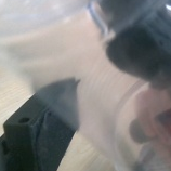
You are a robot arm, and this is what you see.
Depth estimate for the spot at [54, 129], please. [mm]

85 mm.

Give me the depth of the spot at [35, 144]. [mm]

73 mm.

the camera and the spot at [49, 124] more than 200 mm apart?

Nope.

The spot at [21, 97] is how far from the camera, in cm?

24.5 cm.

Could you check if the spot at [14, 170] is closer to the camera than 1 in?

Nope.

